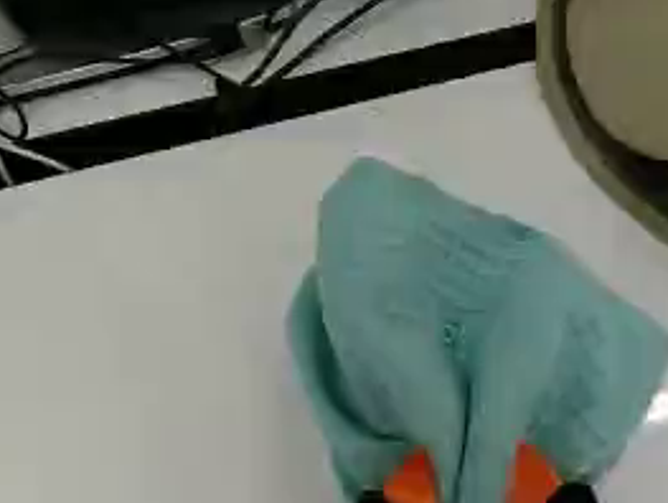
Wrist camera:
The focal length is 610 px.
Input: closer to camera: the point at (1, 326) or the point at (433, 471)?
Output: point at (433, 471)
Input: Measure the straight-line distance from the point at (270, 318) to the point at (227, 44). In cm, please.
Output: 18.2
Input: Camera-to-point at (659, 184) range? In cm, please.
Output: 26.6
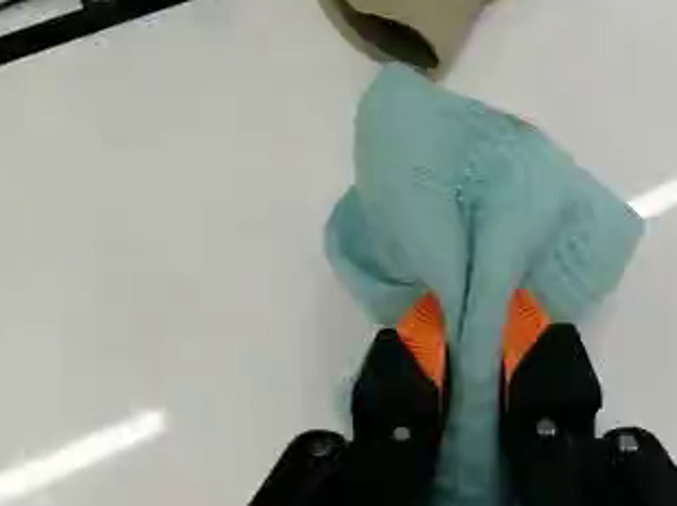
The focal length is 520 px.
Input: closer to camera: the point at (496, 187) or the point at (123, 23)?
Output: point at (496, 187)
Input: Measure the straight-line distance from the point at (123, 23) to the point at (117, 239). In cm, please.
Output: 22.0
Input: Camera-to-point at (9, 115) range? In cm, please.
Output: 41.6
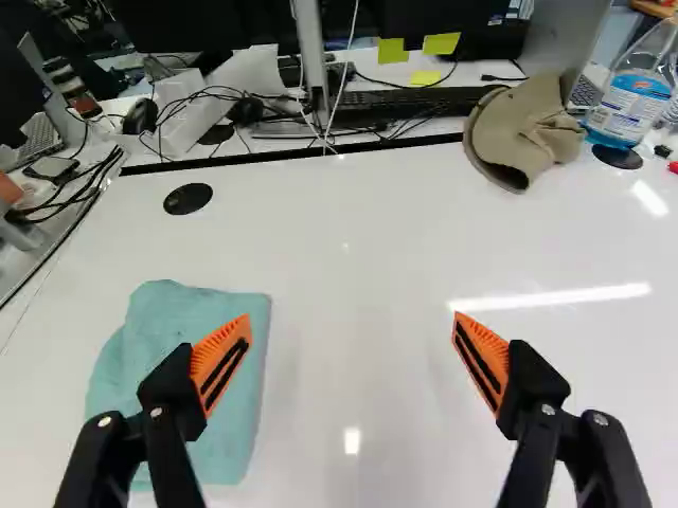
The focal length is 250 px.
Input: closer to camera: the point at (423, 165) or the point at (535, 277)?
Output: point at (535, 277)
Input: Measure the straight-line distance from the point at (535, 277) to the point at (423, 165). In cm, please.
Output: 28.0
Input: Camera-to-point at (479, 288) range? In cm, please.
Output: 33.0
